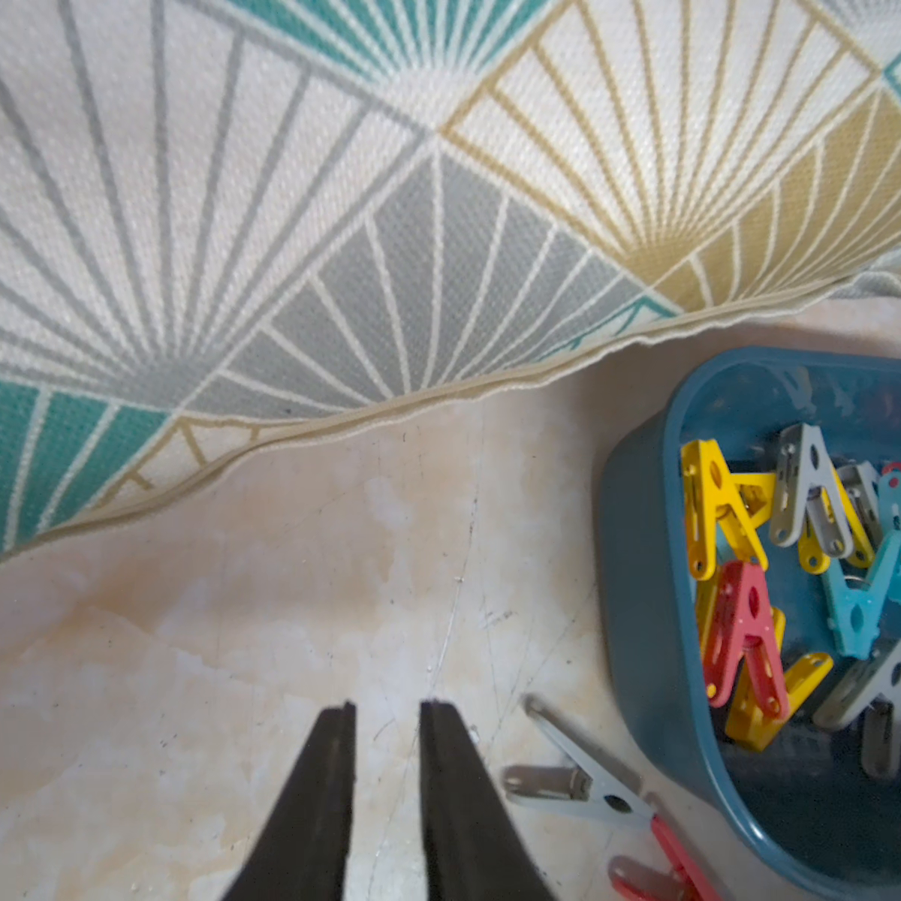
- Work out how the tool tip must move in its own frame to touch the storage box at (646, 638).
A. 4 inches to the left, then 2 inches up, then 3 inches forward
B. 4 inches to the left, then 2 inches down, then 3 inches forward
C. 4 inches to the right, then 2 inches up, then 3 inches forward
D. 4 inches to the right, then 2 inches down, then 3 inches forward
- D
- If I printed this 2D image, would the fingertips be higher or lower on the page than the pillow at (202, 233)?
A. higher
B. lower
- B
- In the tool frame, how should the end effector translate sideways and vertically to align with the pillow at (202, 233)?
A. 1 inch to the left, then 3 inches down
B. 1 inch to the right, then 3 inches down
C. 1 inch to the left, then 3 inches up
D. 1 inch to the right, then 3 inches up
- C
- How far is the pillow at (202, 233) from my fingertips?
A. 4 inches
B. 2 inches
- A
